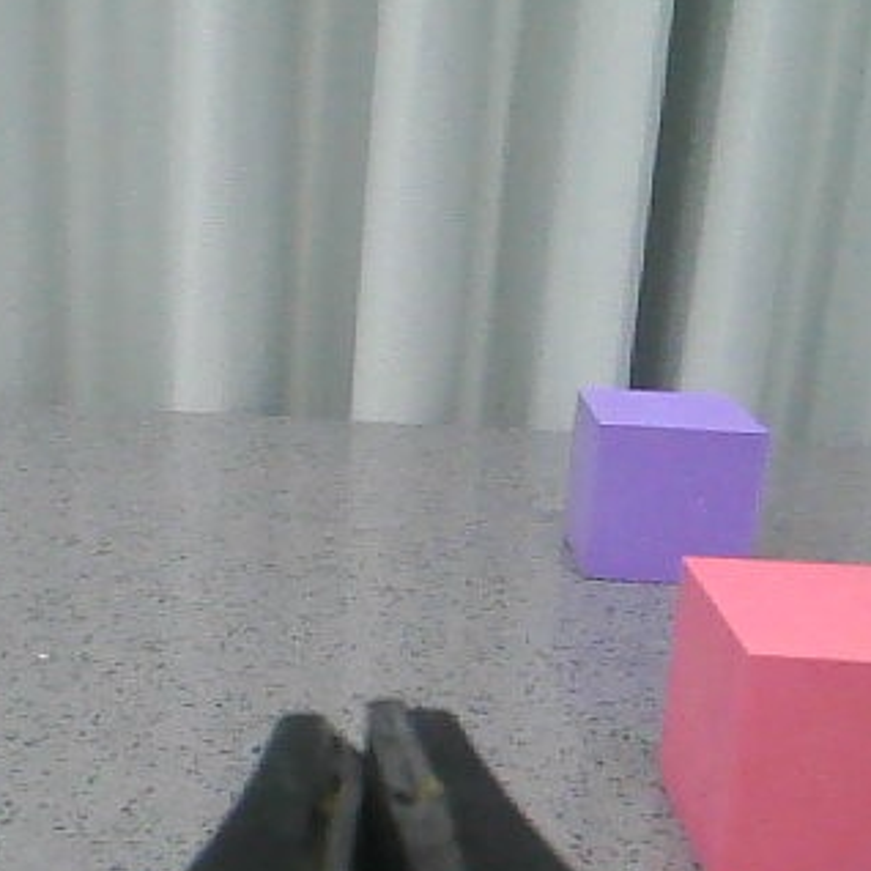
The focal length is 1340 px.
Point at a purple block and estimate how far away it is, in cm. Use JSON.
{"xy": [664, 461], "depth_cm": 48.5}
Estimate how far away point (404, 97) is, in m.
0.669
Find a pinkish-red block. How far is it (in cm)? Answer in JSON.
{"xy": [839, 740], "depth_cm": 29.0}
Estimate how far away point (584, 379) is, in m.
0.720
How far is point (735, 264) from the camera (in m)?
0.698
